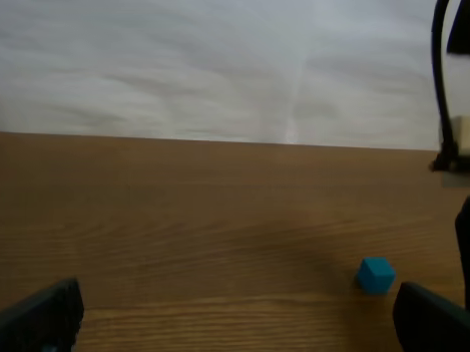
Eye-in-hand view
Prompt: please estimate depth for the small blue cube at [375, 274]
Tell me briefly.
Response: The distance between the lens and the small blue cube at [375, 274] is 13.3 inches.

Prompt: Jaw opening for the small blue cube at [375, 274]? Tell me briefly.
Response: The small blue cube at [375, 274] is roughly 1.5 inches across.

